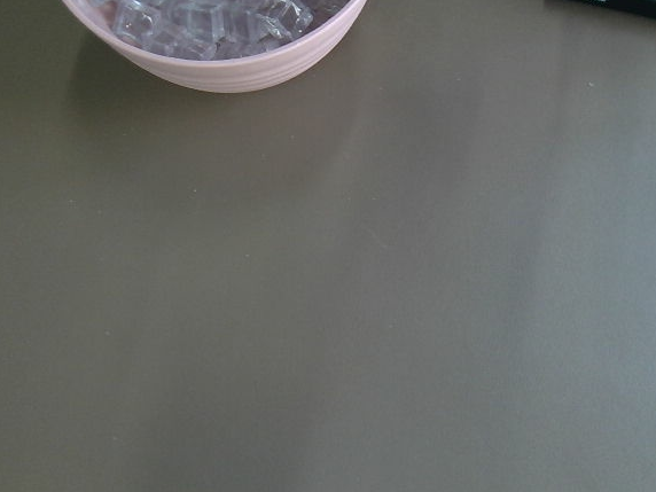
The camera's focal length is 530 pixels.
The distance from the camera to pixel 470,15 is 15.1 inches.
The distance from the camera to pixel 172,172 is 14.2 inches.
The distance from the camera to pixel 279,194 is 14.1 inches.
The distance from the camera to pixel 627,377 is 13.1 inches.
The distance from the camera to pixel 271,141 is 14.4 inches.
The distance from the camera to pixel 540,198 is 14.0 inches.
